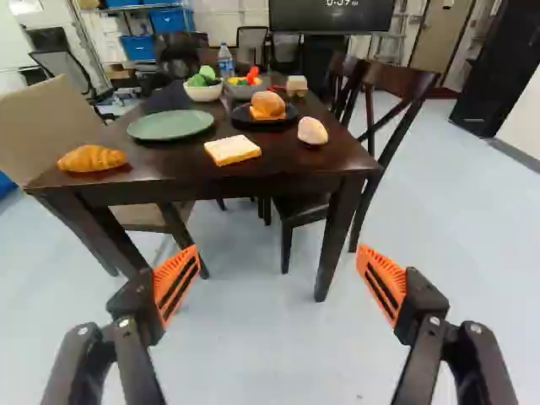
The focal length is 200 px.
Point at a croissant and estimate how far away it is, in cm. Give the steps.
Location: (94, 159)
Edge pixels: (57, 160), (125, 156)
Apparent size = √((125 − 57)² + (160 − 156)²) = 68 px
Real size ≈ 14.6 cm
Distance = focal length × real size ÷ apparent size = 200 × 14.6 ÷ 68 = 42.9 cm
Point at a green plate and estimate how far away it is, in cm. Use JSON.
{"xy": [170, 126], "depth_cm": 65.1}
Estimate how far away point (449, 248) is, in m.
1.131
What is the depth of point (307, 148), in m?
0.534
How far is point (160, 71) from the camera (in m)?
2.620
